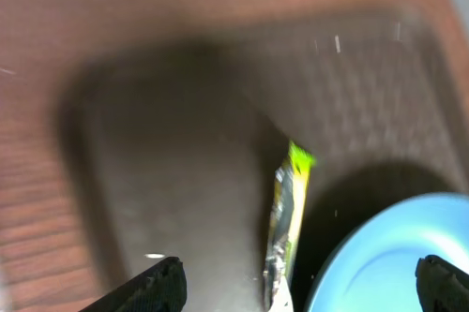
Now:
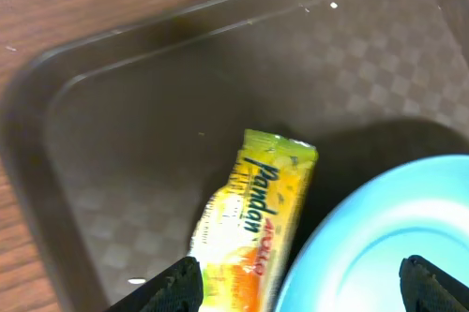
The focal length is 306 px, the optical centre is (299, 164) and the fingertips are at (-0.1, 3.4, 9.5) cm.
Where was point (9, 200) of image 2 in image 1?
[51, 176]
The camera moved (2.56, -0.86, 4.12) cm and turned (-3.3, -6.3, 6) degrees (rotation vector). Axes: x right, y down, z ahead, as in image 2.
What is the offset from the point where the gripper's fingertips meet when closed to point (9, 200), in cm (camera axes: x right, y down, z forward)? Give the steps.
Same point in image 1: (51, 176)
Lens distortion: small
Without the rotation = (51, 176) rotated by (3.3, 6.3, -6) degrees = (104, 180)
Shift in x = 104 - 9 = 95 px
Pixels from centre = 104 - 299 = -195 px
Depth = (focal length * move right - pixels from centre * move ahead) / shift = (306 * 2.56 - (-195) * 4.12) / 95 = (783.36 - (-803.4)) / 95 = 1586.76 / 95 = 16.7 cm
Right of the camera: about -16.0 cm
Down from the camera: about 2.0 cm
From the fingertips = (right, down, depth) - fingertips = (-16.0, 2.0, 16.7) - (-0.1, 3.4, 9.5) = (-15.9, -1.4, 7.2) cm
Between the fingers? no
